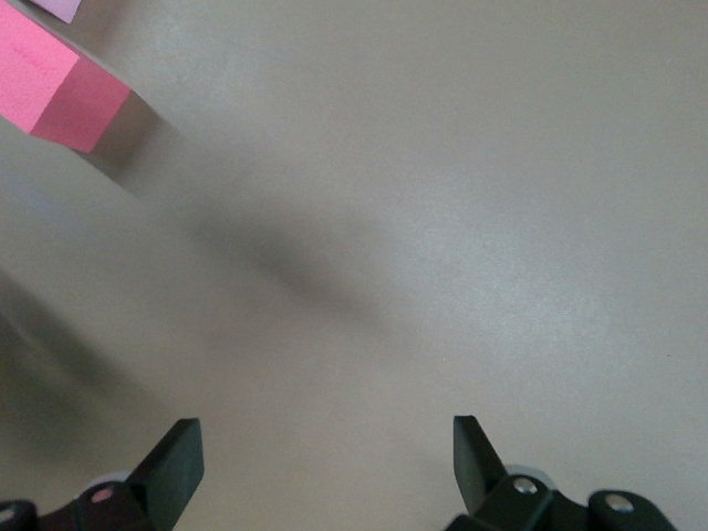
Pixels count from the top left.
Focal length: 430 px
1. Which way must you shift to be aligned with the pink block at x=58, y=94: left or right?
For the pink block at x=58, y=94, it's left.
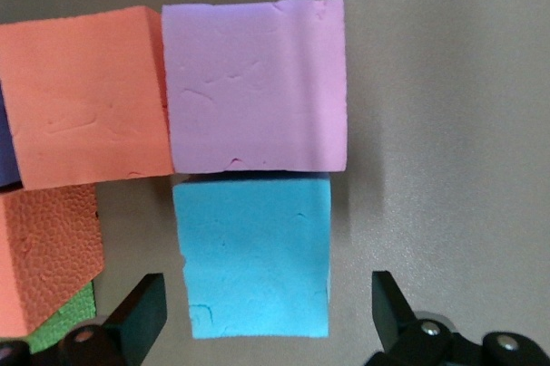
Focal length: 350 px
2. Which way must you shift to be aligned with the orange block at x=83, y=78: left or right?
For the orange block at x=83, y=78, it's left.
